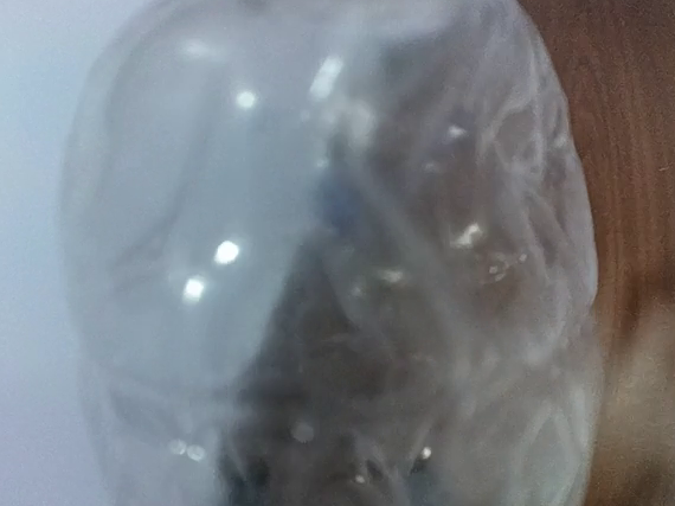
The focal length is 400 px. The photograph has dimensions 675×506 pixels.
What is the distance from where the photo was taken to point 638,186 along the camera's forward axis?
0.950 ft

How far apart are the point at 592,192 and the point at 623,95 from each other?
135mm

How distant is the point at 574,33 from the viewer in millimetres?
419

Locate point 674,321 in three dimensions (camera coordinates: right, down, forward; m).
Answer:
(0.257, 0.048, 0.225)

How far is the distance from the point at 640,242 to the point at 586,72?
0.781ft

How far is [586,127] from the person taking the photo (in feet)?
1.17

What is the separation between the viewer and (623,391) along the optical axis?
0.765 feet

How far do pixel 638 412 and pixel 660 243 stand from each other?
0.457 ft

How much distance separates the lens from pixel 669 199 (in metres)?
0.26

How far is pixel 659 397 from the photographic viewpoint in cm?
21.1

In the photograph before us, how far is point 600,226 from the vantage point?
30.4 centimetres

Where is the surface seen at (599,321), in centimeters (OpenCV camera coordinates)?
(21.3, 5.3, 27.2)

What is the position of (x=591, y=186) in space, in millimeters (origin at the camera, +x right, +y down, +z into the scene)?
(243, -67, 326)

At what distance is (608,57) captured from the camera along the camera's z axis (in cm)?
36.7

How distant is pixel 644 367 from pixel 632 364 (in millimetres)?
10

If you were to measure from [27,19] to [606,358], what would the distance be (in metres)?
0.68

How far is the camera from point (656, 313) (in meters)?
0.24
